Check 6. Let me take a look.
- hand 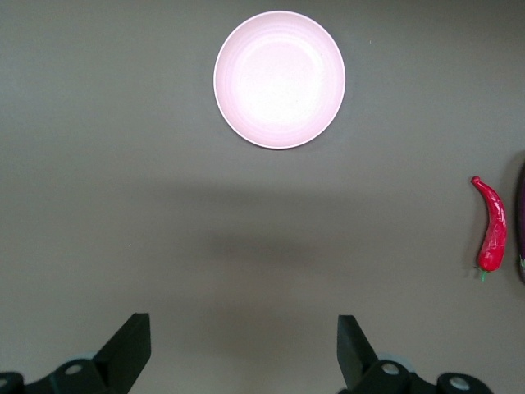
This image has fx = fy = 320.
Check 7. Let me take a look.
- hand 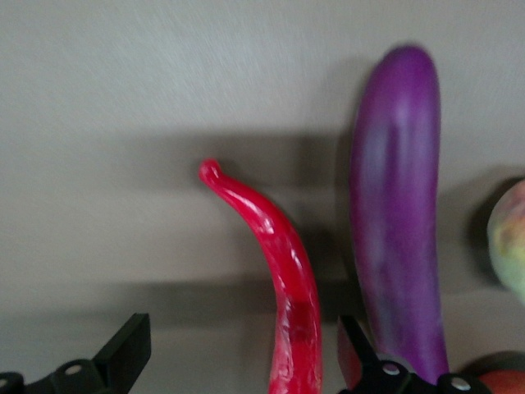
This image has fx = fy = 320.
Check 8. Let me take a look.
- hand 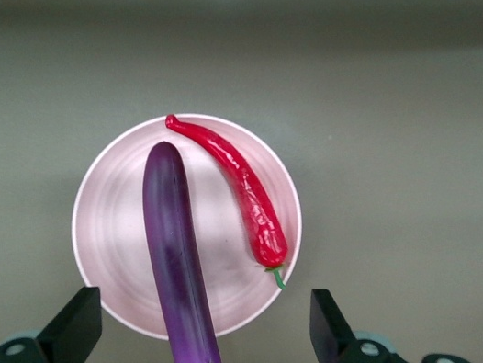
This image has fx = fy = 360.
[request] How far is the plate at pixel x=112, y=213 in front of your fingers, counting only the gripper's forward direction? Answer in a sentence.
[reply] Counting only the direction the gripper points, the plate at pixel x=112, y=213 is ahead of the jaw tips by 155 millimeters.
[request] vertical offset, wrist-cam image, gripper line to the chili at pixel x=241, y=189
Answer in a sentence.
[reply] From the hand camera's perspective, the chili at pixel x=241, y=189 is offset from the gripper centerline by 22 millimeters up.
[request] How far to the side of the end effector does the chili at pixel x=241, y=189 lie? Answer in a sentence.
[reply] The sideways correction needed to align the end effector with the chili at pixel x=241, y=189 is 20 millimeters right.
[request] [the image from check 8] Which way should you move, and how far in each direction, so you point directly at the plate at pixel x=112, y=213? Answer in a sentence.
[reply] To point right at the plate at pixel x=112, y=213, I need to shift 95 millimeters left and 2 millimeters up.
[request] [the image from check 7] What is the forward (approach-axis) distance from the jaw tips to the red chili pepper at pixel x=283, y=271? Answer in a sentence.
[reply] The forward distance from the fingertips along the tool axis to the red chili pepper at pixel x=283, y=271 is 5 millimeters.
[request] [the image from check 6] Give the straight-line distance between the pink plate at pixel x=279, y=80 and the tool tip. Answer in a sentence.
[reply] Measured from the fingertips, the pink plate at pixel x=279, y=80 is 411 millimeters away.
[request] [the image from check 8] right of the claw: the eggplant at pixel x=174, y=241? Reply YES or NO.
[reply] NO
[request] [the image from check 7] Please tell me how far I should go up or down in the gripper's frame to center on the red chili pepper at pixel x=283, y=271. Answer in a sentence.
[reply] Looking through the wrist camera, the vertical separation between the gripper's forward line and the red chili pepper at pixel x=283, y=271 is 25 millimeters up.
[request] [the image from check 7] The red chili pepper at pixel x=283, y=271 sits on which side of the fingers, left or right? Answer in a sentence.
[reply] Aligning the TCP with the red chili pepper at pixel x=283, y=271 requires a shift to the right.
